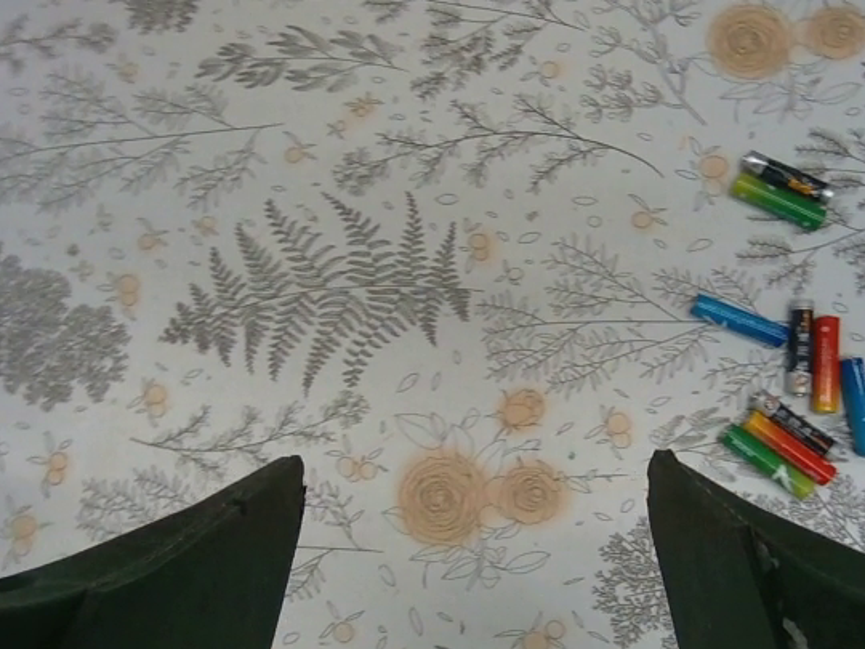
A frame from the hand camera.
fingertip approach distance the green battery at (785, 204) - 167 mm.
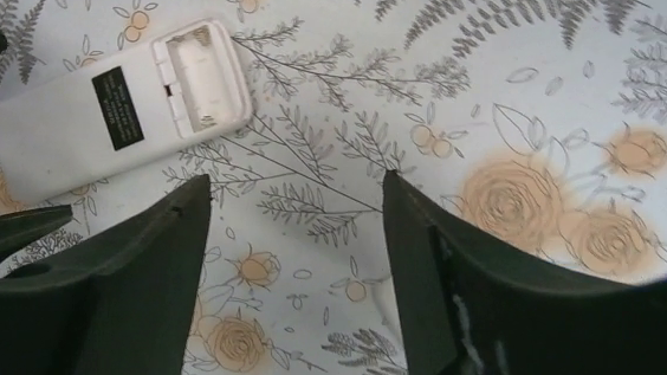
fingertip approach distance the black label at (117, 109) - 65 mm.
